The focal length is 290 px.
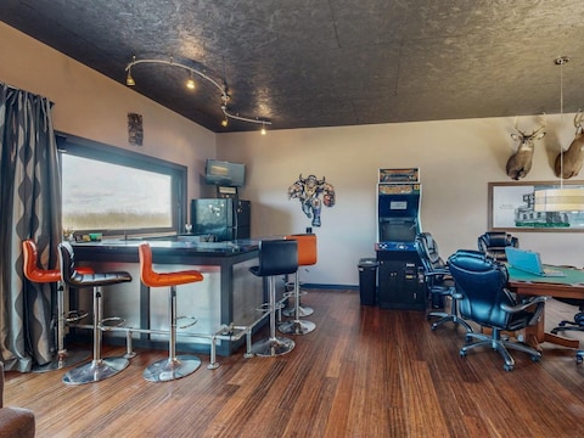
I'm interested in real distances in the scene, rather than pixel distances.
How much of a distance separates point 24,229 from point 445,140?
5.49m

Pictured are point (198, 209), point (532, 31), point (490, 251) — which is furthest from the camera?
point (198, 209)

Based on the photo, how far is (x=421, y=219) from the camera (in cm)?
489

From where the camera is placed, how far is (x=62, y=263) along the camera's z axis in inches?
104

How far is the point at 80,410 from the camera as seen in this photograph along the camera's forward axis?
226 cm

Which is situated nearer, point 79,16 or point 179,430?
point 179,430

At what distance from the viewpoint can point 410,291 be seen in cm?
400

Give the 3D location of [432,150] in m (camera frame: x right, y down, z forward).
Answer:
(2.48, -1.20, 4.81)

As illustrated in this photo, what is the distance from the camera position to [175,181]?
17.1 feet

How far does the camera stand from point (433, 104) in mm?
4042

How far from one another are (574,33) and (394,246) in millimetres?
2914

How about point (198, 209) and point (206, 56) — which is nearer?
point (206, 56)

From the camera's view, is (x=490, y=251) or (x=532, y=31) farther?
(x=490, y=251)

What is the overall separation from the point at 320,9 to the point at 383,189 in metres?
2.64

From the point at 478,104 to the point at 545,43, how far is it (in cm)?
153

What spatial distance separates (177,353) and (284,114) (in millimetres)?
3637

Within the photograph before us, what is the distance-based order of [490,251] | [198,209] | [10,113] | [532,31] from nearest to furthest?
[532,31], [10,113], [490,251], [198,209]

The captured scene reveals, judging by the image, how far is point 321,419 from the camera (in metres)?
1.94

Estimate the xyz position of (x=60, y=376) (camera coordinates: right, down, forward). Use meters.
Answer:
(-1.91, 1.33, 2.75)

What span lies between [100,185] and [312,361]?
328 centimetres

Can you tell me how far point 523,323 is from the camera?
2370mm

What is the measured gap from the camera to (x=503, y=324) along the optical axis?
235cm

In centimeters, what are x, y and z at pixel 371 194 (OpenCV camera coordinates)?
(148, -45, 513)
